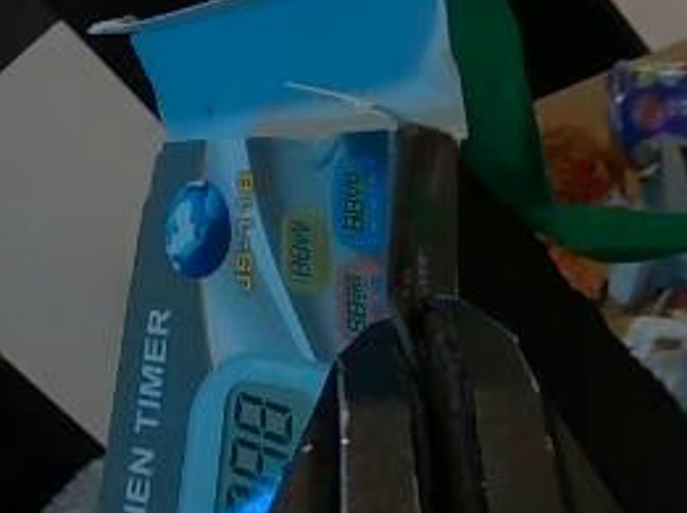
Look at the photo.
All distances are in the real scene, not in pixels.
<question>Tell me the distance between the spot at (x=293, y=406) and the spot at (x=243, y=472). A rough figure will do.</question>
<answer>~1cm</answer>
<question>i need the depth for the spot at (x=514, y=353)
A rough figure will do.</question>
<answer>~10cm</answer>
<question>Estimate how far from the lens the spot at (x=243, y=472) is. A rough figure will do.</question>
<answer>~13cm</answer>
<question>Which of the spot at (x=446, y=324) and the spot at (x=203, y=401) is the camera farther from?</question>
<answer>the spot at (x=203, y=401)</answer>
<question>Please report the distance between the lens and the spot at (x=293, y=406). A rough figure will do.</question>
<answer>~13cm</answer>
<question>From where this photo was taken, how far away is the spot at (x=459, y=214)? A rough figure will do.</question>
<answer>~14cm</answer>
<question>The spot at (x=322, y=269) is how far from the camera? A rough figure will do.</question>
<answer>~13cm</answer>
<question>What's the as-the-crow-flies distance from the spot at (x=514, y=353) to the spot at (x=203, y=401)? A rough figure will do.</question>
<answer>~6cm</answer>
